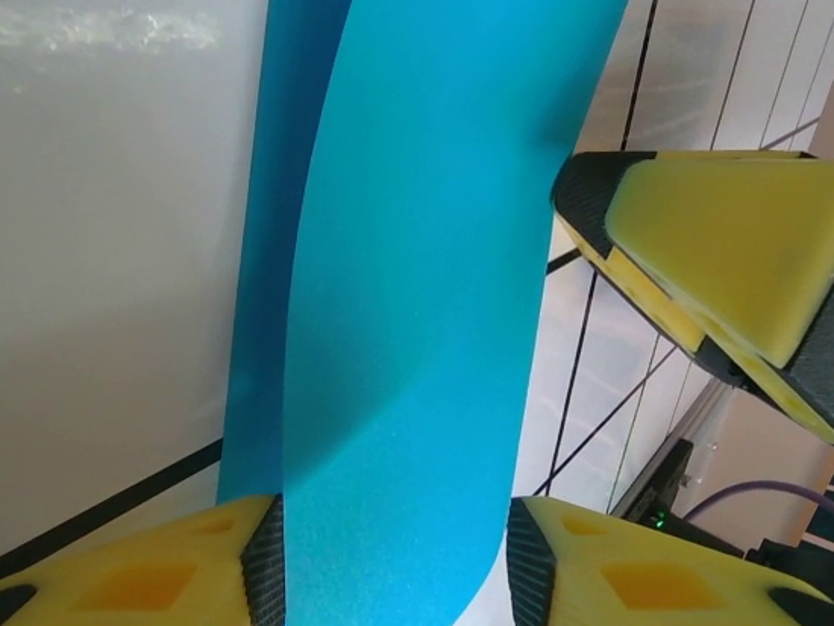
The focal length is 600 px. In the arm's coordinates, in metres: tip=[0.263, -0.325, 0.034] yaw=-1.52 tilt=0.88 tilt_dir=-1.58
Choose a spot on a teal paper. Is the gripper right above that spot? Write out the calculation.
Teal paper: pixel (476, 41)
Going straight down, the gripper lands at: (309, 461)
Offset right in the picture ≈ 0.045 m
Offset up in the picture ≈ 0.065 m
Picture right, in the arm's axes = (cos(yaw), sin(yaw)) = (cos(-1.52), sin(-1.52)) = (0.051, -0.999)
Picture up, in the arm's axes = (-sin(yaw), cos(yaw)) = (0.999, 0.051)
Move = offset right × picture right + offset up × picture up = 0.045 × (0.051, -0.999) + 0.065 × (0.999, 0.051) = (0.067, -0.042) m
New position = tip + move = (0.263, -0.325) + (0.067, -0.042) = (0.330, -0.367) m
Length of the move = √(0.067² + (-0.042)²) = 0.079 m
Lined up (within 0.02 m)? 0.079 ≥ 0.02, so no
